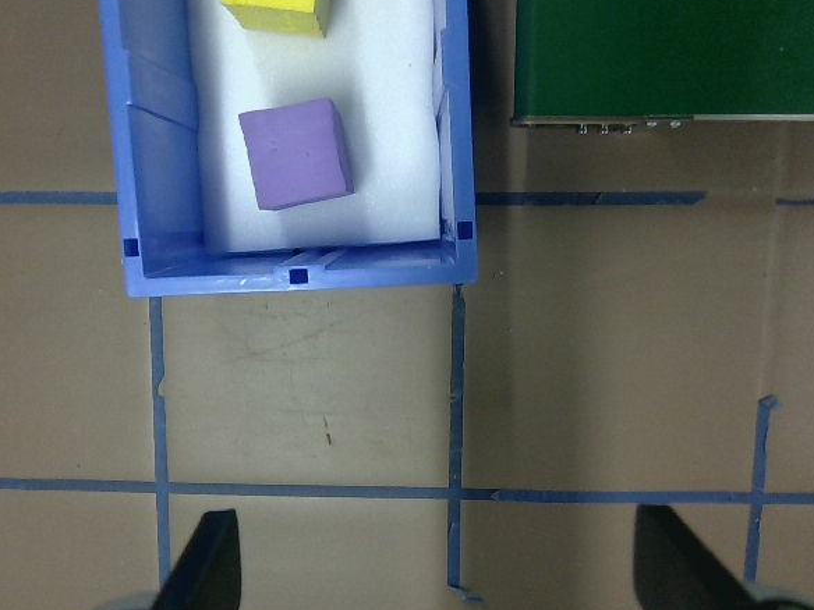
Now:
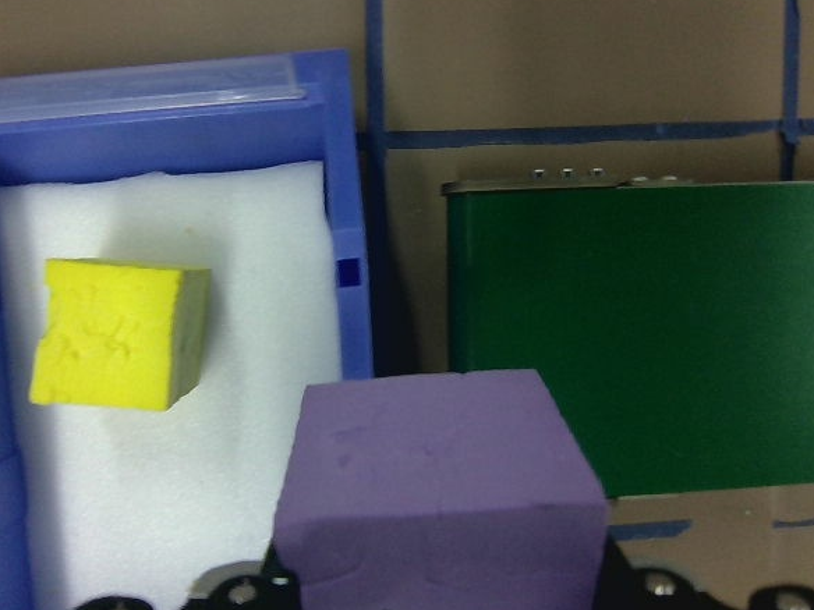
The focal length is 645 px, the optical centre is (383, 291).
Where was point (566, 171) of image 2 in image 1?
out of view
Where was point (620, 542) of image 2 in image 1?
[648, 205]
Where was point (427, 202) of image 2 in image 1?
out of view
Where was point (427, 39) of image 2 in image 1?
out of view
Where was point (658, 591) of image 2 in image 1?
on the gripper
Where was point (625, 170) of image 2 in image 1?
out of view
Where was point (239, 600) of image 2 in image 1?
on the gripper
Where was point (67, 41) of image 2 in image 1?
out of view
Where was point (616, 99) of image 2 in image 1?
out of view
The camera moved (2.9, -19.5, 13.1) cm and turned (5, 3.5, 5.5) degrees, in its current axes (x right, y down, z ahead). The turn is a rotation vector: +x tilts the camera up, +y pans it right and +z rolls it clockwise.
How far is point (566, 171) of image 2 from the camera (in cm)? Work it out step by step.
Match in image 1: out of view, so can't triangulate
Depth by eye ~ 37.6 cm
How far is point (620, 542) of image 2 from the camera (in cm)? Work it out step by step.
Match in image 1: (648, 205)
Lens distortion: small
Corrected for the turn = (648, 205) rotated by (-5, -3.5, -5.5) degrees = (594, 241)
Shift in y = 241 - 542 = -301 px
Pixels from centre = 241 - 291 = -50 px
Depth = (focal length * move down - pixels from centre * move ahead) / shift = (645 * (-19.5) - (-50) * 13.1) / (-301) = (-12577.5 - (-655)) / (-301) = -11922.5 / (-301) = 39.6 cm
